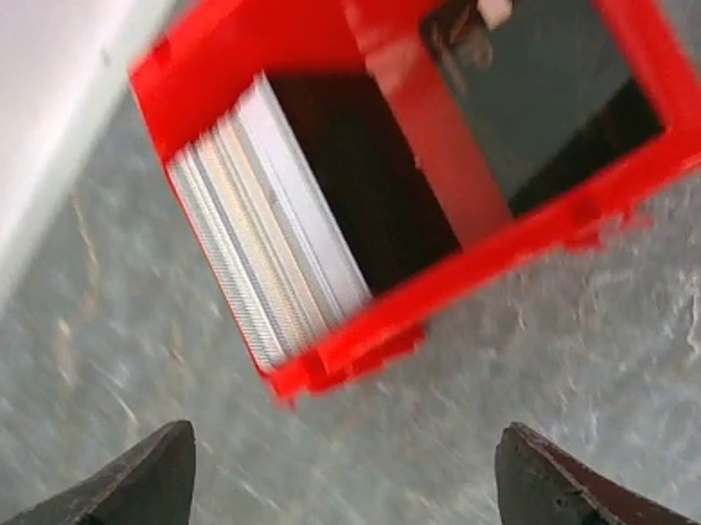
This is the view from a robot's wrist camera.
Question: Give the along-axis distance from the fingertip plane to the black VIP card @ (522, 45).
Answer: About 15.1cm

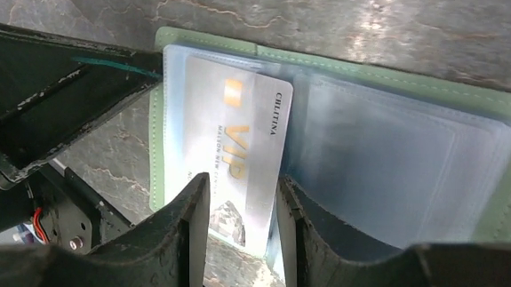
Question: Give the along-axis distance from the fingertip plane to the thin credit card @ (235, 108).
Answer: About 2.6cm

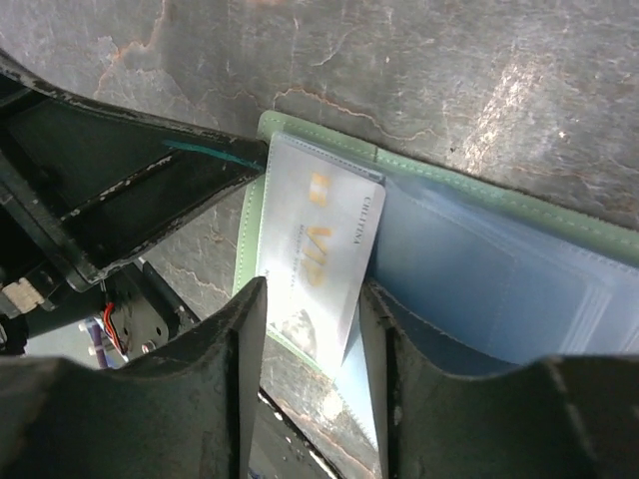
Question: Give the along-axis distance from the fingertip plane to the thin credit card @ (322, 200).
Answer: About 2.6cm

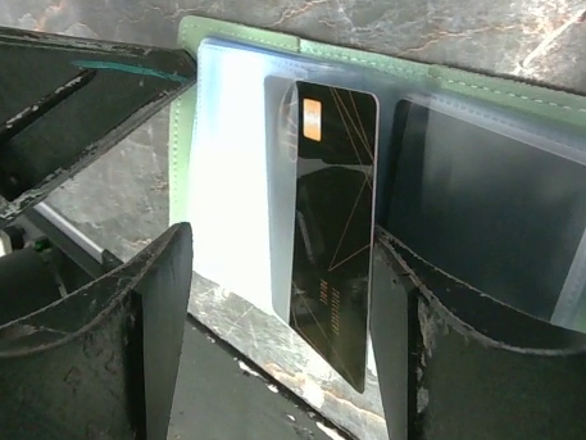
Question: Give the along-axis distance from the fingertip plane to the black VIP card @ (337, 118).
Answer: About 1.5cm

